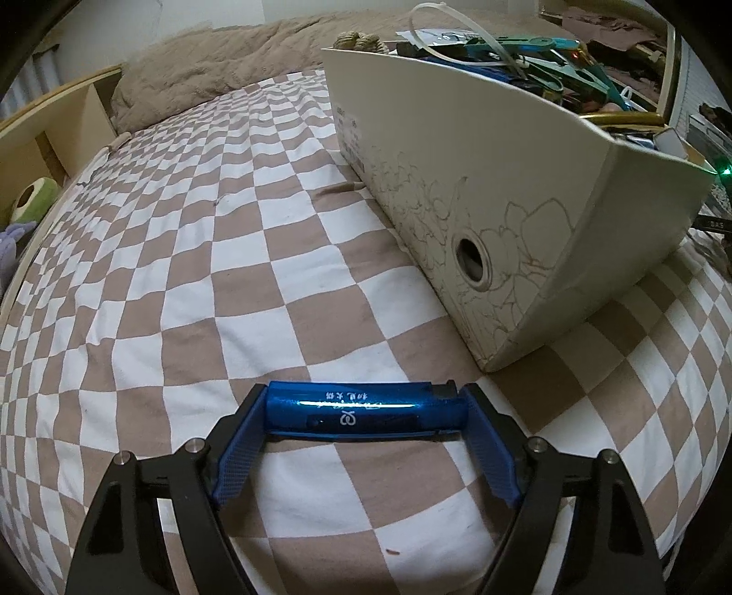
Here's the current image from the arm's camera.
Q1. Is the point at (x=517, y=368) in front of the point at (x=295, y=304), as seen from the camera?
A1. yes

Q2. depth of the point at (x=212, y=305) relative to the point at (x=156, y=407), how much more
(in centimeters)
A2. approx. 3.8 centimeters

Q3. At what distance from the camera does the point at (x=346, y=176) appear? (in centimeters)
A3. approx. 22.3 centimeters

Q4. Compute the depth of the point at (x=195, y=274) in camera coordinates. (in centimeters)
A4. approx. 16.1 centimeters

